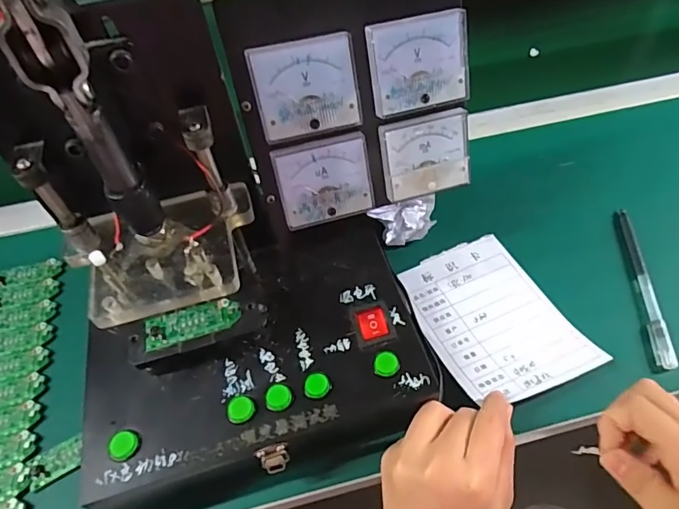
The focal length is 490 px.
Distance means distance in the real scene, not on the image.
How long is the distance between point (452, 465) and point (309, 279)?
0.16 meters

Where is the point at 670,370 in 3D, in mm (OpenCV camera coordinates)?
(239, 84, 342)

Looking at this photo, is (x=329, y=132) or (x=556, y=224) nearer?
(x=329, y=132)

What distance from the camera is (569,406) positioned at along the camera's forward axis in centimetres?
33.7

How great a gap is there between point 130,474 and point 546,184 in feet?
1.37

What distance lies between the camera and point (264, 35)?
302 mm

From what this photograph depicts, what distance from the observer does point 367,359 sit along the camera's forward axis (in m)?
0.32

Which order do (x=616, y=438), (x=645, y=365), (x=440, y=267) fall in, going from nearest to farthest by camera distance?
1. (x=616, y=438)
2. (x=645, y=365)
3. (x=440, y=267)

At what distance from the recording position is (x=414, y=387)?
0.30 m

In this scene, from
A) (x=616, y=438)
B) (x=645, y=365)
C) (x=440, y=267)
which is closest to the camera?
(x=616, y=438)

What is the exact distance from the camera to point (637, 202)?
438 mm

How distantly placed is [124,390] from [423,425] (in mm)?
190

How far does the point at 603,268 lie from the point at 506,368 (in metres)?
0.14

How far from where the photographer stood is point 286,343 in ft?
1.08

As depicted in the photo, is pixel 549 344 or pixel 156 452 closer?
pixel 156 452

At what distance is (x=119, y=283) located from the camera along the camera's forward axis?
0.904 feet

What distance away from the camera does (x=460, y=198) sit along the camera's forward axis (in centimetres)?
46.2

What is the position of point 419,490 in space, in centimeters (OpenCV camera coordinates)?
(4.5, 13.0, 26.7)

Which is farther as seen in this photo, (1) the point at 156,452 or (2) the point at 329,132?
(2) the point at 329,132

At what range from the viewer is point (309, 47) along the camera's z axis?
0.30 meters

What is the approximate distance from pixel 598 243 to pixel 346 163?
0.790 feet

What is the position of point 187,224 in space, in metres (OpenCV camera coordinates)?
(-0.095, -0.019, 0.310)

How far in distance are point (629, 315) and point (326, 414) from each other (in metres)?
0.25
